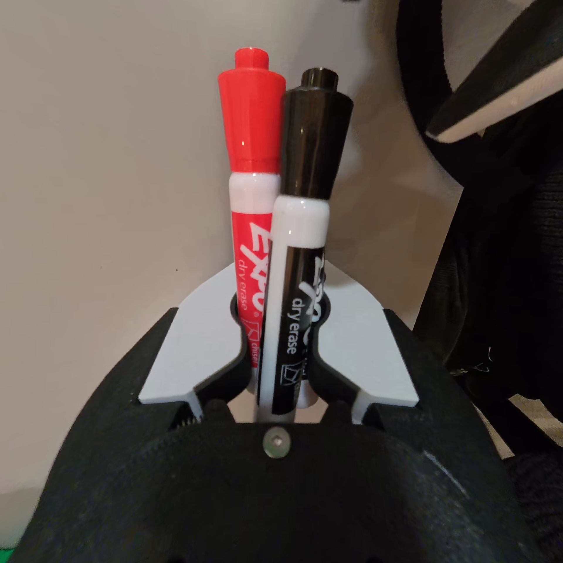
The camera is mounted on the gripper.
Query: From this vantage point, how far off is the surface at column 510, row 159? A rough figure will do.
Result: 0.20 m
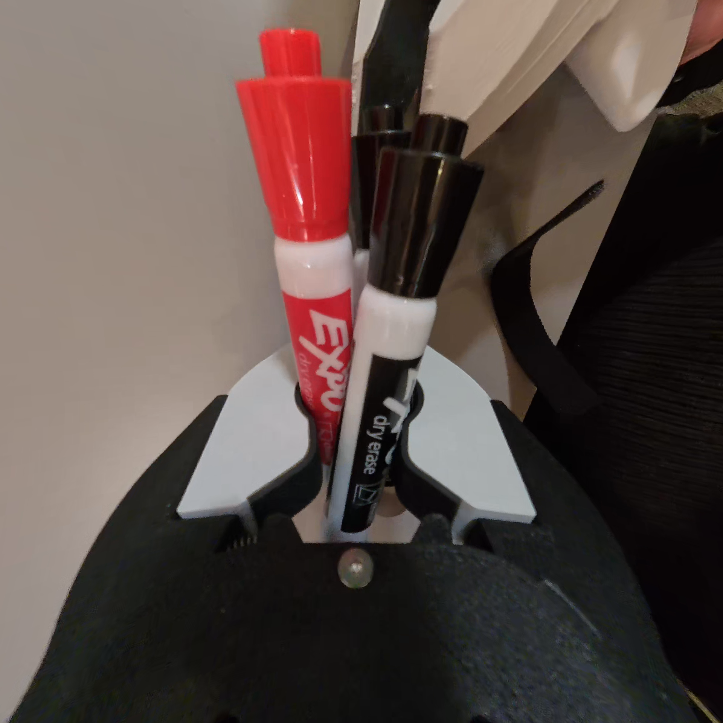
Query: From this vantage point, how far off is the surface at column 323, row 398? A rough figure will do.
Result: 0.08 m
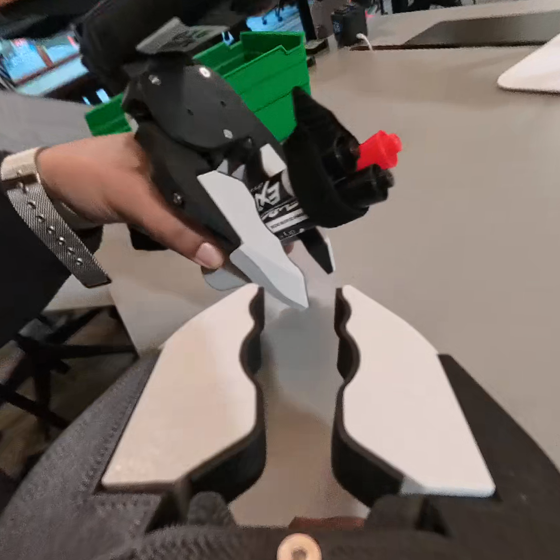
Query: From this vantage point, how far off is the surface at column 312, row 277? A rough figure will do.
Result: 0.29 m
